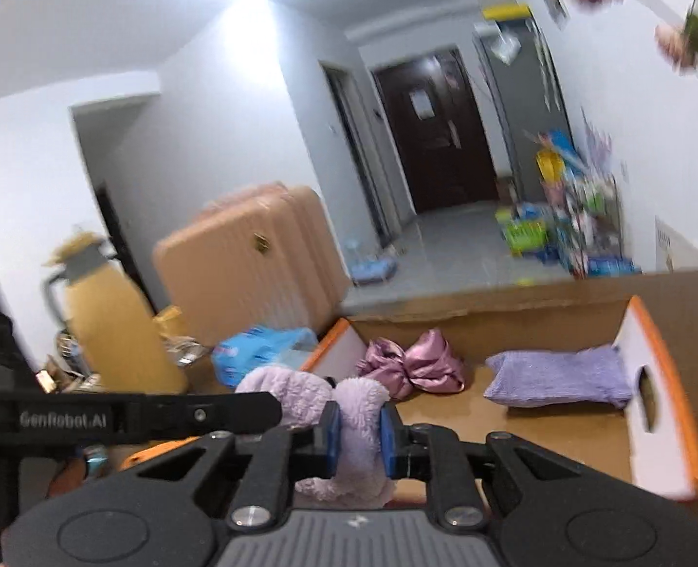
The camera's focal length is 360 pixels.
(1) Of the point at (291, 400) and the point at (114, 286), which lies nearer to the camera?
Solution: the point at (291, 400)
(2) distance from camera to the point at (392, 123)?
Solution: 4.43 m
(3) Does the point at (274, 67) lie beyond 1 m of the camera?
Solution: yes
(4) distance camera the point at (389, 116)
Solution: 4.40 m
(5) Determine the distance from the point at (291, 400) to the point at (392, 123).
Solution: 4.81 m
(6) Checking: how far is the point at (581, 251) from my camera right now?
Solution: 1.73 m
